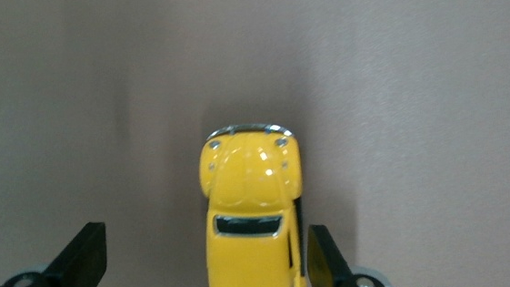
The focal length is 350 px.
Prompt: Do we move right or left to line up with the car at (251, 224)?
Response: right

